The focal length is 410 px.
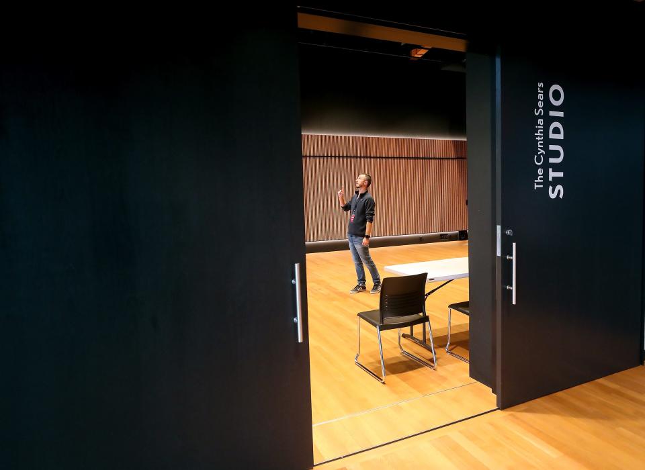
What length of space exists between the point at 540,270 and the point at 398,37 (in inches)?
76.2

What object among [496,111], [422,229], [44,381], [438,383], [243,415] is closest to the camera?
[44,381]

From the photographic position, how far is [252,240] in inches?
84.7

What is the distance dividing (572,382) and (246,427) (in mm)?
2617

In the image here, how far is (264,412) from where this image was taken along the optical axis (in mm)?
2223

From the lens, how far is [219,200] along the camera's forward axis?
2076mm

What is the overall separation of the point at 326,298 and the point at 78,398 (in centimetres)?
454

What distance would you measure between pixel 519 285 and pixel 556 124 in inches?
47.9

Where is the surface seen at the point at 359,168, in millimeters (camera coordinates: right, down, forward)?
(964, -1728, 10727)

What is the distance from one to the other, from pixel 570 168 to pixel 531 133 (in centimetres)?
49

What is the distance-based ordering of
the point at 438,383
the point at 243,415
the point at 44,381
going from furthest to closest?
the point at 438,383 > the point at 243,415 > the point at 44,381

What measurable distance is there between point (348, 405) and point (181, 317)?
1639 millimetres

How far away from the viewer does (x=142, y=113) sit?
1.89 meters

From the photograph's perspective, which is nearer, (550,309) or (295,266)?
(295,266)

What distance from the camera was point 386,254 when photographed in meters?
10.2

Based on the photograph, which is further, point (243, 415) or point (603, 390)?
point (603, 390)

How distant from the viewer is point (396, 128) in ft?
35.4

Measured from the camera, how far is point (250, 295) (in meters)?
2.16

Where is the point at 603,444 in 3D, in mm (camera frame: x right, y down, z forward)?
(1710, 1277, 2523)

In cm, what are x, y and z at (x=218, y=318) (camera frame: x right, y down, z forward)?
(-52, 42, 210)

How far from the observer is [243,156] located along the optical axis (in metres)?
2.11

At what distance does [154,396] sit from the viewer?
6.52ft

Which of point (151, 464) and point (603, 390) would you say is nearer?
point (151, 464)
